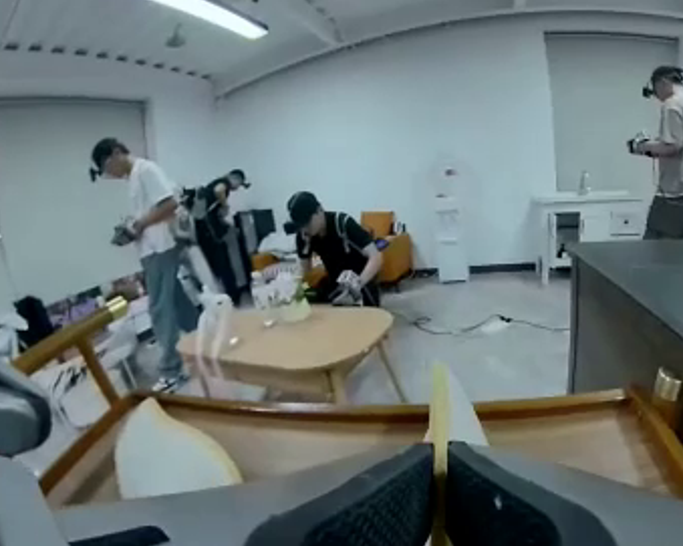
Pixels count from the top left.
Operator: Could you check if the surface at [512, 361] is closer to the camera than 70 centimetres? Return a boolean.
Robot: false
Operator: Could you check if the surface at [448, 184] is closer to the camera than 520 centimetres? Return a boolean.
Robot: true
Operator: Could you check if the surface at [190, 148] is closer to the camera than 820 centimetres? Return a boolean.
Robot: true
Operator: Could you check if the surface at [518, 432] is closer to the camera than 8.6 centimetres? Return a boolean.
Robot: false
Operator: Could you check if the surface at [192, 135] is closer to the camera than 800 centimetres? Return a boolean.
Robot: true
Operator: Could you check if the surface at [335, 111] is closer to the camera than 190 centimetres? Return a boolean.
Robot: false
